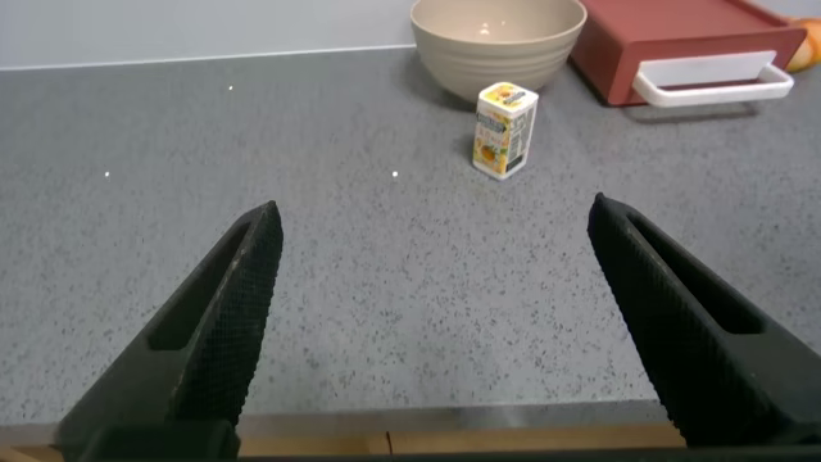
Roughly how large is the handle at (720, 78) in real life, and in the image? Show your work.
Actual size ≈ 15.6 cm
Opposite edges: (633, 86), (785, 73)
Apparent size = sqrt((785 - 633)^2 + (86 - 73)^2) = 153 px
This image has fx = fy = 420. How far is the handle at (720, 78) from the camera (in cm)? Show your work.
Depth = focal length * actual size / apparent size = 420 * 15.6 / 153 = 42.8 cm
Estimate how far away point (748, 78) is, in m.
0.47
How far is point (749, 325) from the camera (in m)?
0.07
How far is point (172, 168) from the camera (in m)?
0.45
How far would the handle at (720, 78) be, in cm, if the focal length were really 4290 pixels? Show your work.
Depth = focal length * actual size / apparent size = 4290 * 15.6 / 153 = 437.4 cm
